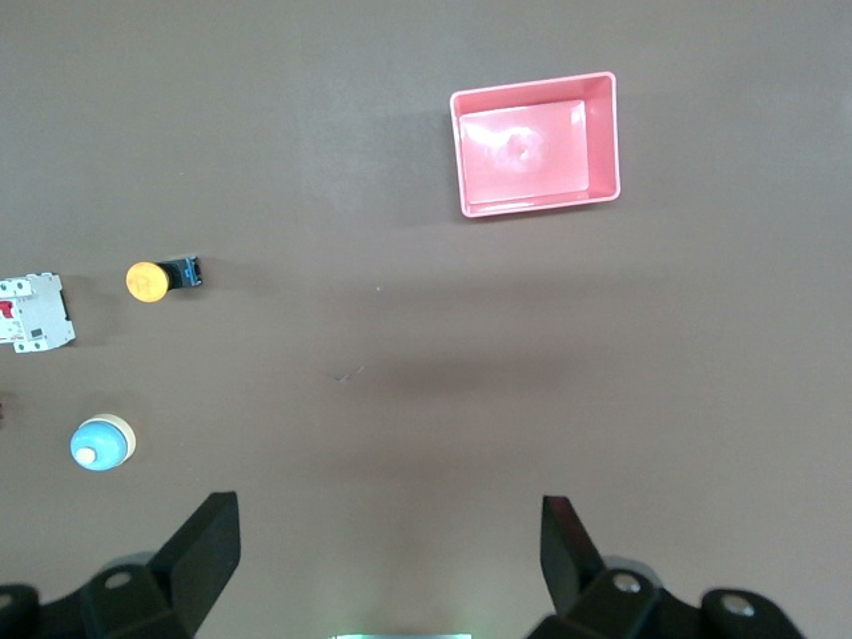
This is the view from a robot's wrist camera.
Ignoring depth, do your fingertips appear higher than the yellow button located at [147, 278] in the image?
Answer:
No.
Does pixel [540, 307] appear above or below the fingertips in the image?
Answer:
Above.
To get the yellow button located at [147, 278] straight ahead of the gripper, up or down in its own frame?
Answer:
Up.
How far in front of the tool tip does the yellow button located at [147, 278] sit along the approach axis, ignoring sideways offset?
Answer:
~0.330 metres.
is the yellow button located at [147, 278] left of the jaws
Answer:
Yes.
